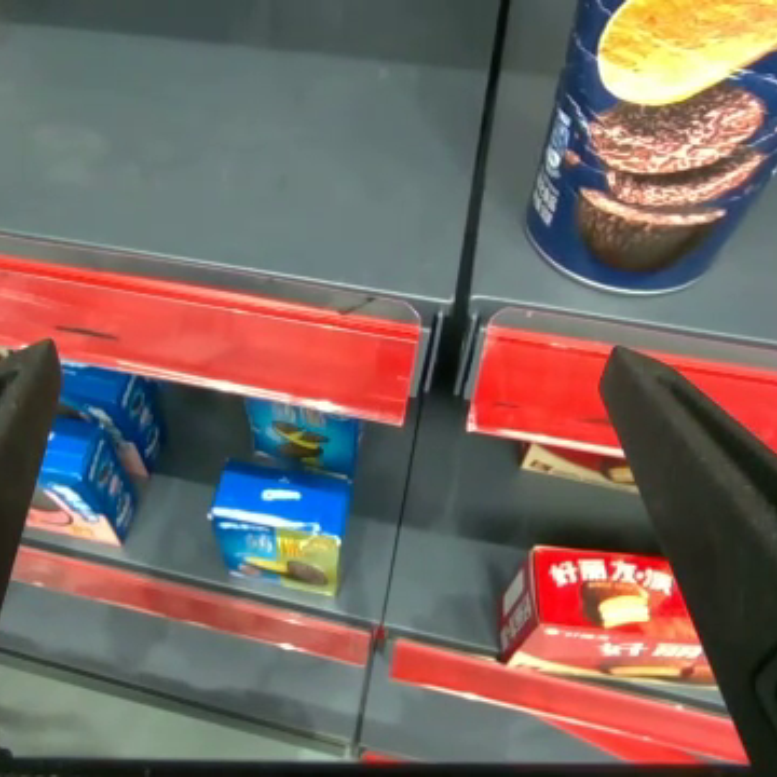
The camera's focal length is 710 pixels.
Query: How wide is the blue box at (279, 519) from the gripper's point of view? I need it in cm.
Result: 9.7 centimetres
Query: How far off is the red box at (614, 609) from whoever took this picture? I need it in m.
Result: 0.481 metres
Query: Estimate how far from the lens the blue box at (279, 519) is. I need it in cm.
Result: 50.8 centimetres
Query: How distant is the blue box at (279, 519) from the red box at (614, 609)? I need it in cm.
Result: 23.6 centimetres
